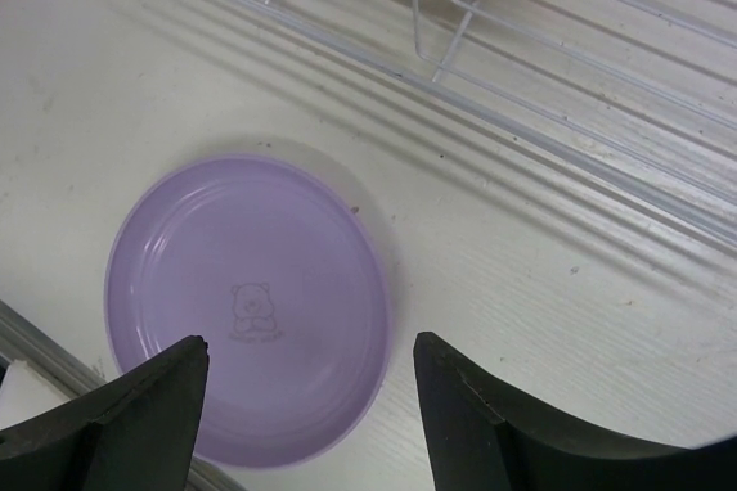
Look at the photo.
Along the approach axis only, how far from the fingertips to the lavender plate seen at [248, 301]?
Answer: 12.0 centimeters
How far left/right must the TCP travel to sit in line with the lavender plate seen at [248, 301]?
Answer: 4.5 centimeters to the left
